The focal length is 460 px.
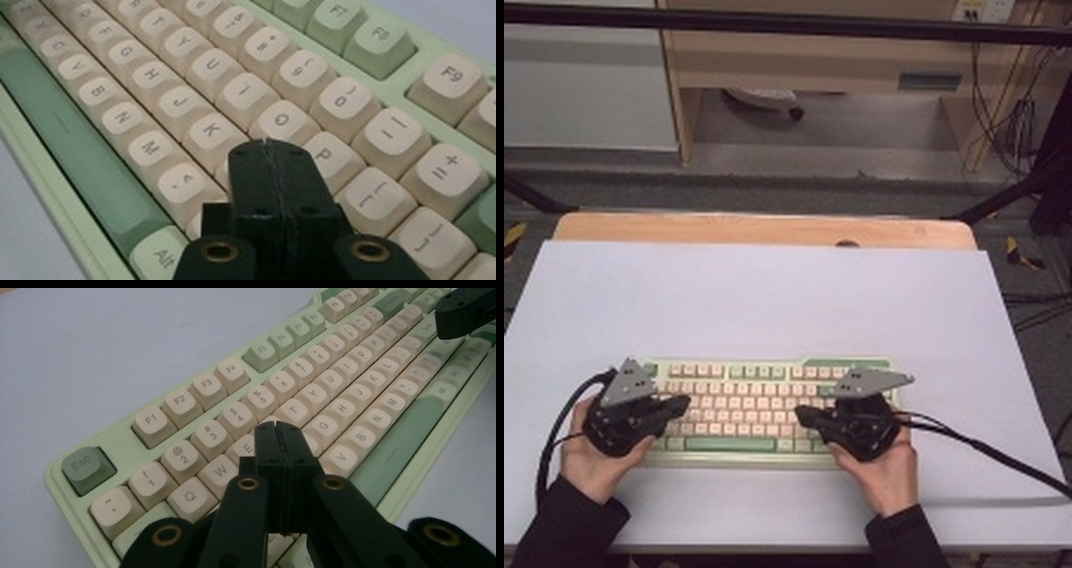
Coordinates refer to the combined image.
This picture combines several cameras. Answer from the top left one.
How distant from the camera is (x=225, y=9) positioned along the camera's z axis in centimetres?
18.5

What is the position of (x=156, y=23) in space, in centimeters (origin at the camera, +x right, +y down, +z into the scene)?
(-3.8, -4.8, 18.8)

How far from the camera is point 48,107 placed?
0.557ft

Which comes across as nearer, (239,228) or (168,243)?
(239,228)

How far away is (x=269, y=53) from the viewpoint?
0.164 m

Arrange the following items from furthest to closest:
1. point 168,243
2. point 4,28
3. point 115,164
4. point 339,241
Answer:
point 4,28
point 115,164
point 168,243
point 339,241

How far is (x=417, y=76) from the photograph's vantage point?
15.5 centimetres

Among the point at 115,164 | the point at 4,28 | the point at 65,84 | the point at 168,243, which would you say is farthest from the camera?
the point at 4,28

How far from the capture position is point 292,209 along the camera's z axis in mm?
73

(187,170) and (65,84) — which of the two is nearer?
(187,170)

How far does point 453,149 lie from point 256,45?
0.076 metres

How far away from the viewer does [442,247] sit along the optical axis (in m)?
0.118

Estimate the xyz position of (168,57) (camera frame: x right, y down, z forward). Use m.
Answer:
(-0.032, -0.033, 0.179)

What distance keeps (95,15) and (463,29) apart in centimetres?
16.4

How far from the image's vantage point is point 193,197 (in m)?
0.137

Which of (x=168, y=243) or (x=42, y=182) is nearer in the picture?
(x=168, y=243)

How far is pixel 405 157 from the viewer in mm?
133

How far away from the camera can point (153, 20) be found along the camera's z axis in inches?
7.47

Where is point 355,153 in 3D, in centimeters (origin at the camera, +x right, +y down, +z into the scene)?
(3.2, 0.4, 13.9)

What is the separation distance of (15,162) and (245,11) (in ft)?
0.356

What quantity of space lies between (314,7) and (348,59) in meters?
0.026

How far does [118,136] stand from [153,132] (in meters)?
0.013
